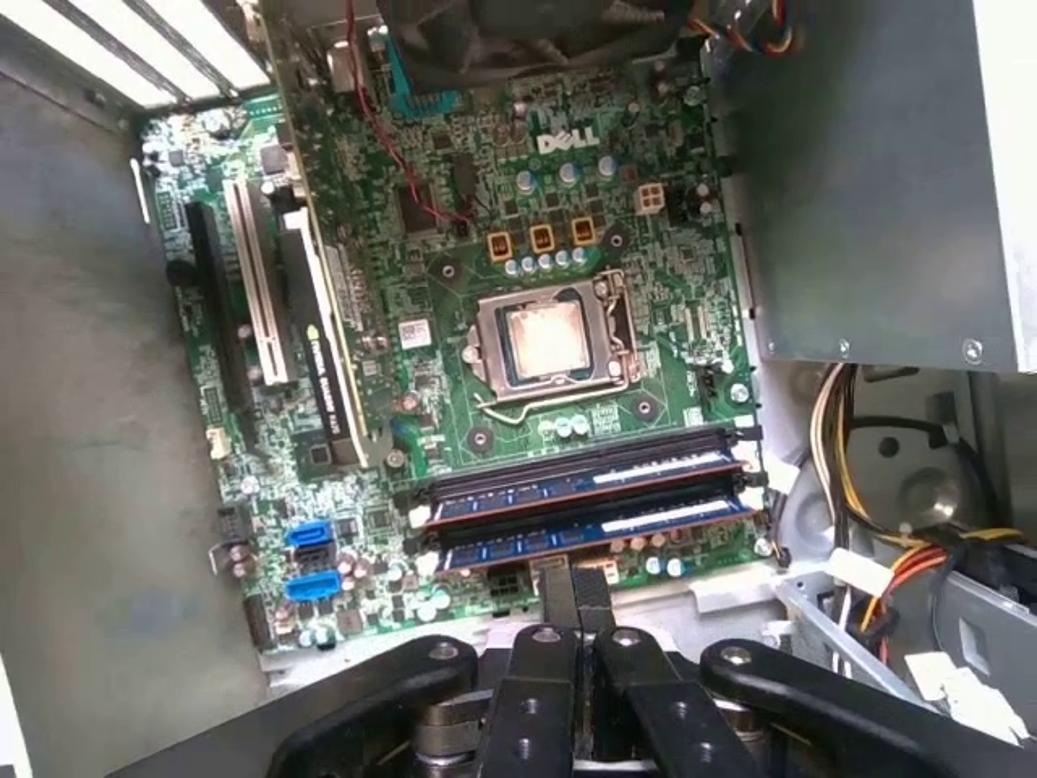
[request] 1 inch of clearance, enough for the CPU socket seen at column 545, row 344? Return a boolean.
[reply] false
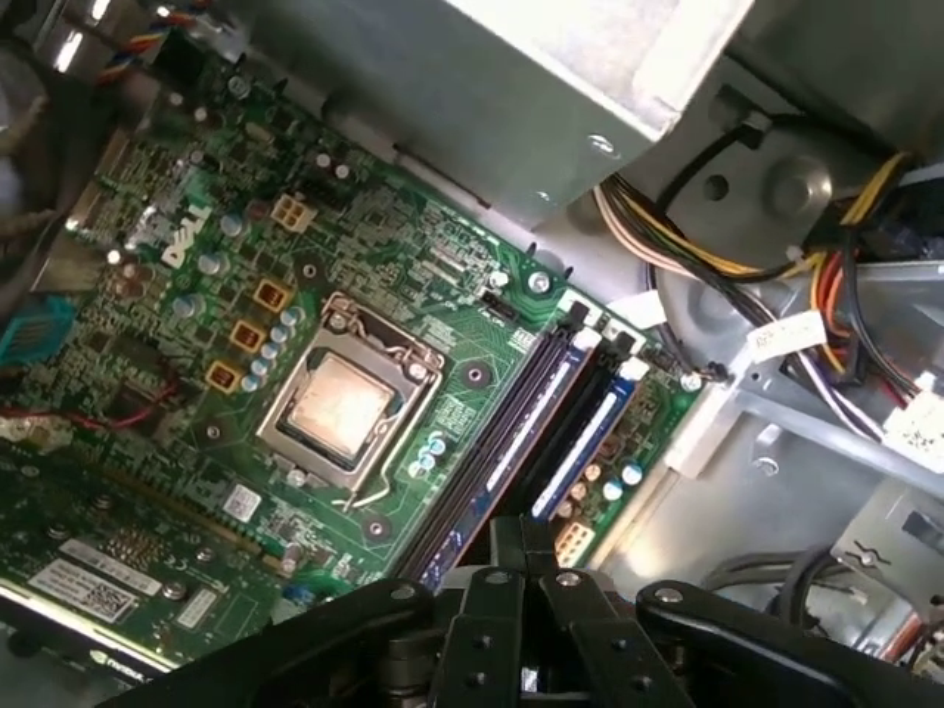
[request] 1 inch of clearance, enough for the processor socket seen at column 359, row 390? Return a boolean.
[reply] false
